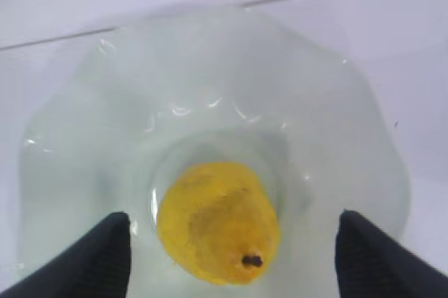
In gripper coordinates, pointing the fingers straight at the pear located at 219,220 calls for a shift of 0.2 inches left and 1.5 inches down.
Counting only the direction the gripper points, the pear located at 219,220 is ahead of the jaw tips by 2.8 inches.
